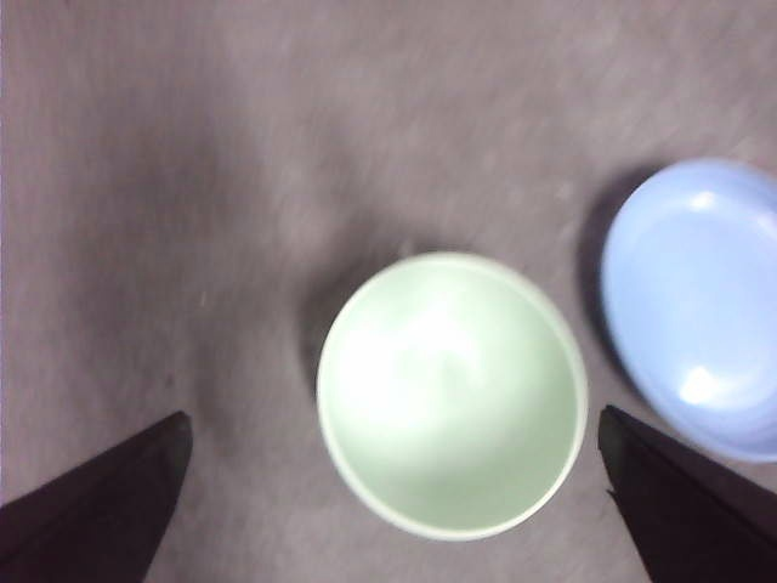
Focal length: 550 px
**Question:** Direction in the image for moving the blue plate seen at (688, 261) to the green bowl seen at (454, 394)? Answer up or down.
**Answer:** down

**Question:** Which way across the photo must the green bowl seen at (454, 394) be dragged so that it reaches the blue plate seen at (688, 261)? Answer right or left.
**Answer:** right

